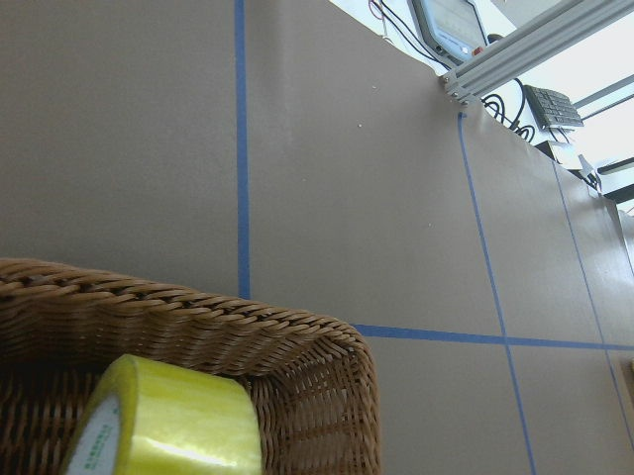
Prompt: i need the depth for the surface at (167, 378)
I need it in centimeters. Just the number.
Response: 20.4

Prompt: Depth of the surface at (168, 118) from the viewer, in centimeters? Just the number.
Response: 34.6

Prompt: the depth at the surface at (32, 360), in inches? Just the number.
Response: 9.0

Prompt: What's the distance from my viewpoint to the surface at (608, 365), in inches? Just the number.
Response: 32.8

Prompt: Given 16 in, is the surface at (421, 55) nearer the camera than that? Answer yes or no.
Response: No

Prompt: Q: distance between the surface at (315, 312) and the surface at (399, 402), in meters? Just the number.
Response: 0.123

